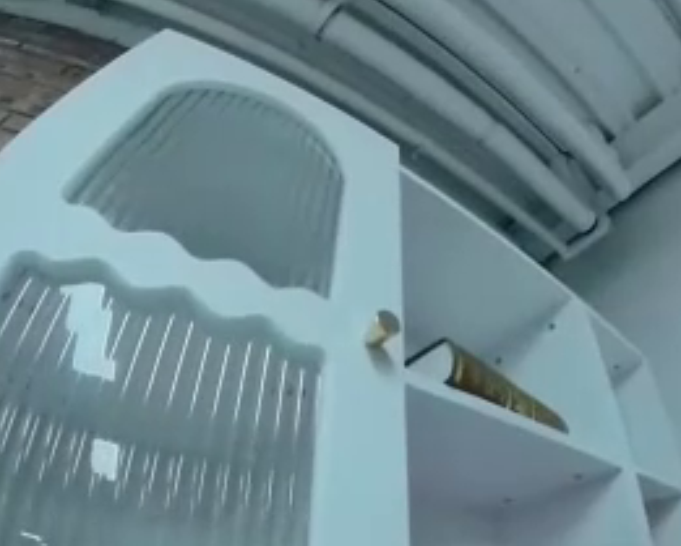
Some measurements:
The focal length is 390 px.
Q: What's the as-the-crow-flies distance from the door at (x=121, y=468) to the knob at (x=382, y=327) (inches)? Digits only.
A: 6.9
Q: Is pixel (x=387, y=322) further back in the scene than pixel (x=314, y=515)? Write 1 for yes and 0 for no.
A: 1
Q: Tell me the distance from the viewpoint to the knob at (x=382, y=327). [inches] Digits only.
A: 10.4
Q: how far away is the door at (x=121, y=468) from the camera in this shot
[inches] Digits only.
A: 6.3
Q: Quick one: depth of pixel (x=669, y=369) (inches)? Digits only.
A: 35.5
